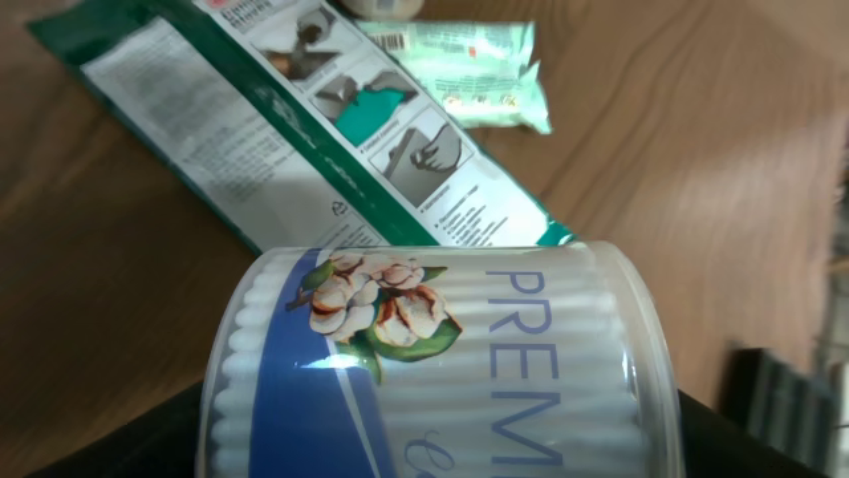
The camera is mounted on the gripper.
Nudging the packet @ (296, 128) so it sits nearer the image's vertical centre line means moving it which way, right or left?
Right.
Drag the packet @ (296, 128) horizontally toward the nearest side edge of the frame. Which of its sides is at the back, right or left?
Right.
